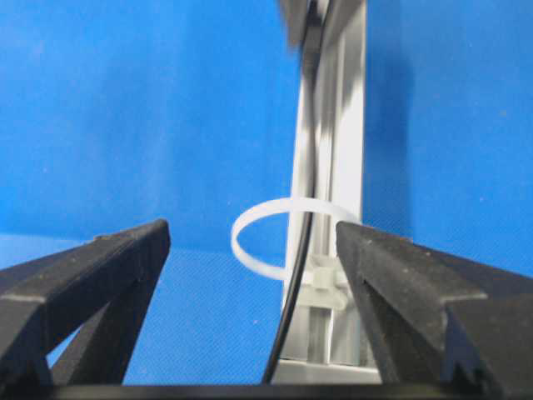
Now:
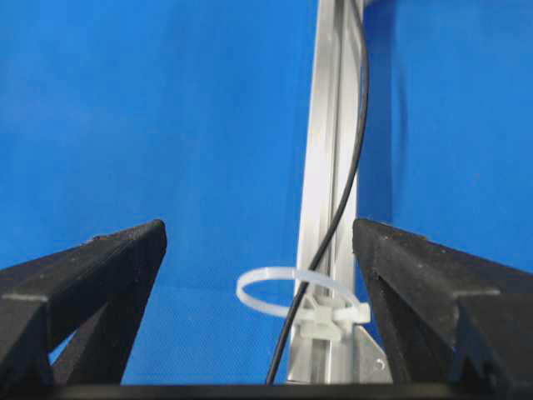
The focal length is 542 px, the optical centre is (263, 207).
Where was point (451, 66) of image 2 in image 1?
out of view
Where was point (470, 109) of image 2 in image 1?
[492, 37]
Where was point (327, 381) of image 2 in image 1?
[326, 358]
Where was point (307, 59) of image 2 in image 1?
out of view
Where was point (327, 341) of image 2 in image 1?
[328, 309]
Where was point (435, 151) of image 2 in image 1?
[452, 85]
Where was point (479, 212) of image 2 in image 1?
[504, 156]
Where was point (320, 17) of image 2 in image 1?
out of view
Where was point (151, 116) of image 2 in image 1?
[116, 44]
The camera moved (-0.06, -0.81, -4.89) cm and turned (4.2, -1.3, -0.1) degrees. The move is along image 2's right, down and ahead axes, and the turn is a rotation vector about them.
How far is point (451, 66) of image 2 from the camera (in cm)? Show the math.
In image 1: out of view, so can't triangulate
Depth by eye ≈ 36.8 cm
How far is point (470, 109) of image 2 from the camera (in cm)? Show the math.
In image 1: (492, 37)
Lens distortion: small
Without the rotation = (492, 37) rotated by (-4.2, 1.3, 0.1) degrees = (502, 79)
Shift in x = 502 − 470 = 32 px
Pixels from centre = 502 − 263 = 239 px
Depth = (focal length × move right − pixels from centre × move ahead) / shift = (542 × (-0.06) − 239 × (-4.89)) / 32 = (-32.52 − (-1168.71)) / 32 = 1136.19 / 32 = 35.5 cm
